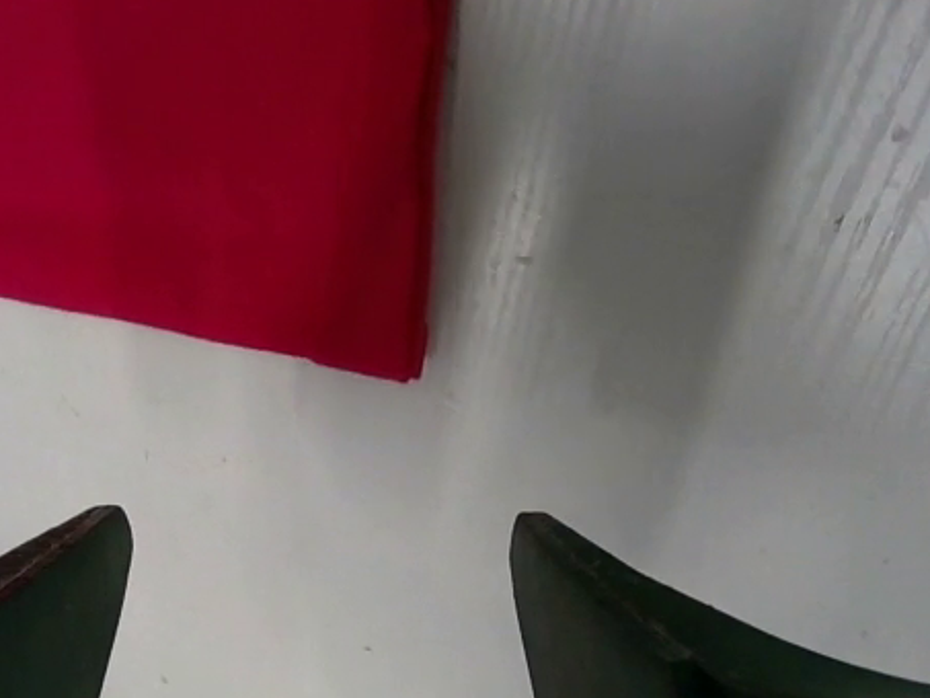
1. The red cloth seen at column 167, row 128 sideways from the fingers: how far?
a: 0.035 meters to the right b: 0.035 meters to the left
b
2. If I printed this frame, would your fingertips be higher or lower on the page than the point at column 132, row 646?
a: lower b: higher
b
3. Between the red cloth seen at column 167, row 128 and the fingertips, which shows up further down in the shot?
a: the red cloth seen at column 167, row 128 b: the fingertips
b
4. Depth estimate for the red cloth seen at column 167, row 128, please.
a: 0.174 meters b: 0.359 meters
a
